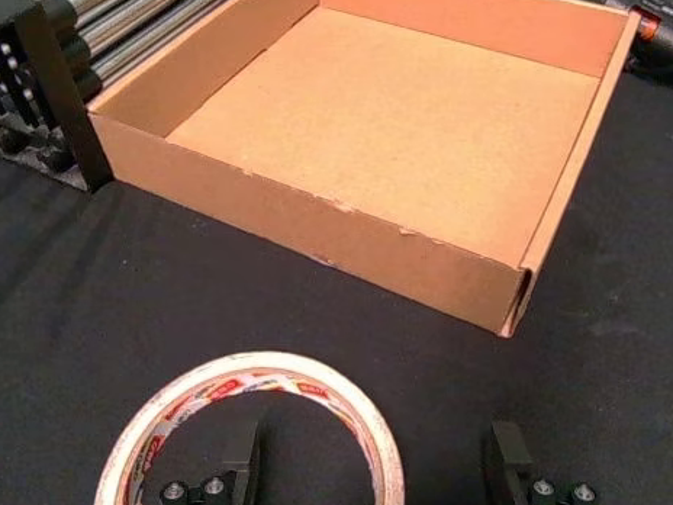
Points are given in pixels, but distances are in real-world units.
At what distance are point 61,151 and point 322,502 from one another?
0.197 m

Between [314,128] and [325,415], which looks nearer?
[325,415]

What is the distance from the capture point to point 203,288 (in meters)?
0.233

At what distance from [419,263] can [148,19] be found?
0.591ft

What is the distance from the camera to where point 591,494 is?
0.144 metres

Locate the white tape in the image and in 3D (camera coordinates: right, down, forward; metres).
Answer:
[389,481], at (0.016, 0.071, 0.175)

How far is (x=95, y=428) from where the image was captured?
0.195m

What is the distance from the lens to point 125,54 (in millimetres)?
263

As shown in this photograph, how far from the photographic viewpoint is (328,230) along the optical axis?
222 millimetres

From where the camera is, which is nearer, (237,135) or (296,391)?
(296,391)

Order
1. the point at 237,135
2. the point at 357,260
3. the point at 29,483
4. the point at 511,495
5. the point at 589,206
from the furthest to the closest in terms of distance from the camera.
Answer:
the point at 237,135 > the point at 589,206 > the point at 357,260 > the point at 29,483 > the point at 511,495

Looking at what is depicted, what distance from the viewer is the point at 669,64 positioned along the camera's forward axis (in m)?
0.309

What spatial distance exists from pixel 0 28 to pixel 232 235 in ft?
0.367

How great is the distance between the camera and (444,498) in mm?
175

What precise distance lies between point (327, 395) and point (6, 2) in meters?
0.183

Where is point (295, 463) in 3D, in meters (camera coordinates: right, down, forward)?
(-0.013, 0.069, 0.185)

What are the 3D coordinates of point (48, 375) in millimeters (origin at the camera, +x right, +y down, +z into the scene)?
(-105, 45, 209)

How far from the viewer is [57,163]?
0.269 metres
